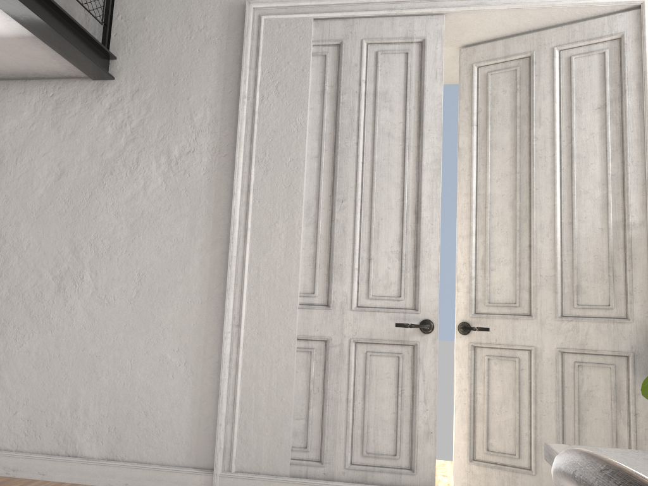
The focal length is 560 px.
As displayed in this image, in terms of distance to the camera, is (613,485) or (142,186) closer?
(613,485)

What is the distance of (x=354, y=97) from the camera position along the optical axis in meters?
3.33

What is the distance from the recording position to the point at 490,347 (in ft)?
10.9

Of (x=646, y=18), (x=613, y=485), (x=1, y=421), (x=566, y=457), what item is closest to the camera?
(x=613, y=485)

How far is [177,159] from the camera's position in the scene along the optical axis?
11.2 feet

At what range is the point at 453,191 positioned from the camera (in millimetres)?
42337

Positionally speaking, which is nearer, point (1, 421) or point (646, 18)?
point (646, 18)

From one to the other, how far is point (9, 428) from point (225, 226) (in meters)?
1.78

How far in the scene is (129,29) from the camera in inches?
142

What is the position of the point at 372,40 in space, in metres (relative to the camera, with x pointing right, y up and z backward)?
(0.29, 1.24, -3.36)

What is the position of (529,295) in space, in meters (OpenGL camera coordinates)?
(1.19, -0.27, -3.25)

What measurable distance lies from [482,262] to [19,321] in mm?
2861

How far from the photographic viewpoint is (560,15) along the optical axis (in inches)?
129

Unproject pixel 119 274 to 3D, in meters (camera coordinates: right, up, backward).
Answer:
(-1.23, -0.16, -3.38)

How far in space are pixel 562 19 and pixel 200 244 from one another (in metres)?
2.52

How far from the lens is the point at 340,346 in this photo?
10.3 ft

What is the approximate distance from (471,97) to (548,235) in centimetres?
102

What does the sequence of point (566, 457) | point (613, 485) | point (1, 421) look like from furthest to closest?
point (1, 421)
point (566, 457)
point (613, 485)

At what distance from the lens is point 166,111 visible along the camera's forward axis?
3484mm

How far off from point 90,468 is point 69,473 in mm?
128

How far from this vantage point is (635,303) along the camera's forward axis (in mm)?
2946

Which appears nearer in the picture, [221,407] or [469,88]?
[221,407]

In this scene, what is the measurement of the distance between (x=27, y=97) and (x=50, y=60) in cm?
44
